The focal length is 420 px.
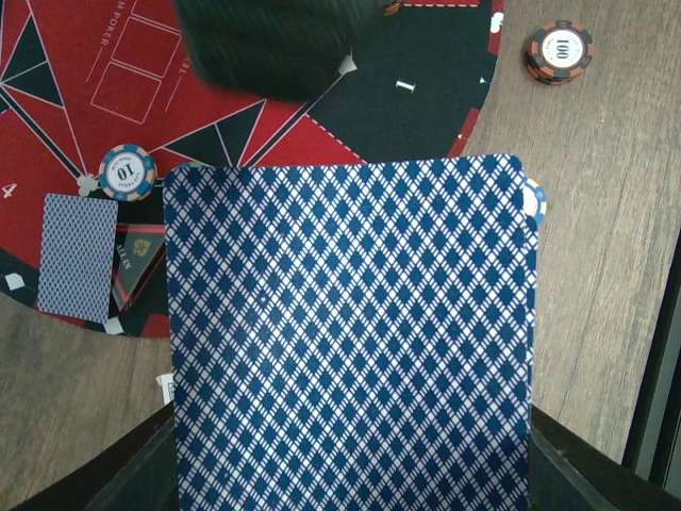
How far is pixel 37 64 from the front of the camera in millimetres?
314

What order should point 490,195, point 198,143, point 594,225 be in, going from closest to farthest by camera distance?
point 490,195, point 594,225, point 198,143

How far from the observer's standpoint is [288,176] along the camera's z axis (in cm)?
7.1

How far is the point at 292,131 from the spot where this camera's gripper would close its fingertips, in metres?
0.236

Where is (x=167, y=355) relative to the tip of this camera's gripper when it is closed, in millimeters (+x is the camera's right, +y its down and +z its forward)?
(-125, 32, 195)

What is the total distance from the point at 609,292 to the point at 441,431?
0.254 meters

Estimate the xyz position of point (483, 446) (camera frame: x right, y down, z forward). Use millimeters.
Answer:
(23, 31, 69)

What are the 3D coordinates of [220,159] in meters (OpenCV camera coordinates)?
(-0.088, -0.071, 0.295)

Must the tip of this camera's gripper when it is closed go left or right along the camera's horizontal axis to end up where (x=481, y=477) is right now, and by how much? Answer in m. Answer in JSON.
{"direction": "right", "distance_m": 0.022}

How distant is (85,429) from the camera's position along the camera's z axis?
0.291 metres

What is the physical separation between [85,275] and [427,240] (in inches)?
11.53

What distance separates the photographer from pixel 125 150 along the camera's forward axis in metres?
0.288

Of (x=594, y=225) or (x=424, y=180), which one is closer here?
(x=424, y=180)

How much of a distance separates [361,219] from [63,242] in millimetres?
299

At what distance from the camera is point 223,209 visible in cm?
7.1

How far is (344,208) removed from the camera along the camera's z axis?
0.071 metres

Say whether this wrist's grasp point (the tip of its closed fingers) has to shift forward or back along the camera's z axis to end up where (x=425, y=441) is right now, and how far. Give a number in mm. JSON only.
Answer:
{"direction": "back", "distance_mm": 26}

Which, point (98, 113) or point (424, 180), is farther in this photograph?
point (98, 113)

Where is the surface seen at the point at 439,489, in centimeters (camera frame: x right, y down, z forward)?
(1.6, 3.9, 6.9)

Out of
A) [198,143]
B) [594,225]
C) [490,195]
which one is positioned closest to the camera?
[490,195]

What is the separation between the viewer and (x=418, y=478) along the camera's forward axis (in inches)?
2.74

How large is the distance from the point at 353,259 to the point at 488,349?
0.088 ft

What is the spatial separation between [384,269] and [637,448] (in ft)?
0.940

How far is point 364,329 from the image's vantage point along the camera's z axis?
0.233 feet

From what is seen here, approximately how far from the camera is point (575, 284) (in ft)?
0.891

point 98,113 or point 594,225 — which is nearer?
point 594,225

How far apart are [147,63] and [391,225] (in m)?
0.314
